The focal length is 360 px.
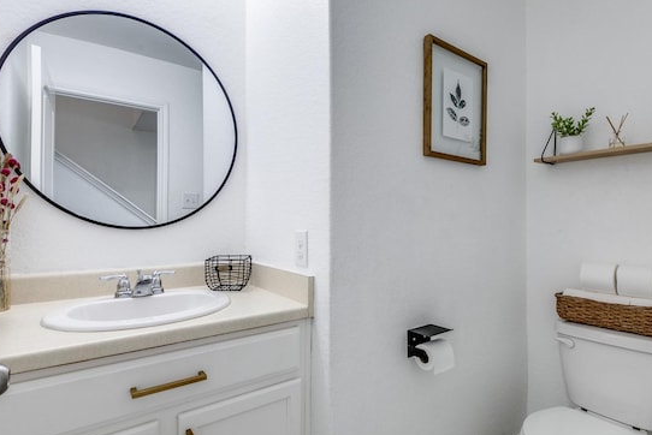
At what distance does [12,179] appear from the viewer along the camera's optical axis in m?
1.16

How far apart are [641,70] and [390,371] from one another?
161 centimetres

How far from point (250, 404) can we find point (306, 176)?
732mm

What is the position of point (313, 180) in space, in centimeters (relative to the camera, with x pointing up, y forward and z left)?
(12, 121, 4)

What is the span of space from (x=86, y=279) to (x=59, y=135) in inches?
20.4

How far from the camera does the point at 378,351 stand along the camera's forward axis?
125 centimetres

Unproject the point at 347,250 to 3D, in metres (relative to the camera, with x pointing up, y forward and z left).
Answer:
(-0.11, 1.18, -0.07)

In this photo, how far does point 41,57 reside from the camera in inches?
49.3

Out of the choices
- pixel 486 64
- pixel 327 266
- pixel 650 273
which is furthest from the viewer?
pixel 486 64

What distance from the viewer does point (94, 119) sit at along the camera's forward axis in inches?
53.5

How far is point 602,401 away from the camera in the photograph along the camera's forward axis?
1436 mm

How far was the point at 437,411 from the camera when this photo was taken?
144 centimetres

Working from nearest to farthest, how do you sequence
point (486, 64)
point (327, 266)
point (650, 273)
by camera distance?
point (327, 266)
point (650, 273)
point (486, 64)

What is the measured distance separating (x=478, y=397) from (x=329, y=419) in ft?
2.72

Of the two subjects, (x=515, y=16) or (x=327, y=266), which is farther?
(x=515, y=16)

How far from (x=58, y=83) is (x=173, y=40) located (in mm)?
457

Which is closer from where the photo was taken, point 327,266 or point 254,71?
point 327,266

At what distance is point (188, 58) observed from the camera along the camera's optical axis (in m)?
1.53

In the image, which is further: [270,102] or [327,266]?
[270,102]

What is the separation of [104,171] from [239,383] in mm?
933

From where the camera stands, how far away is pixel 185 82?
1.54 metres

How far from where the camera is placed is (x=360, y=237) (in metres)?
1.21

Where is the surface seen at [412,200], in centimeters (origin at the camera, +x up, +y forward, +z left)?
(7, 136, -32)
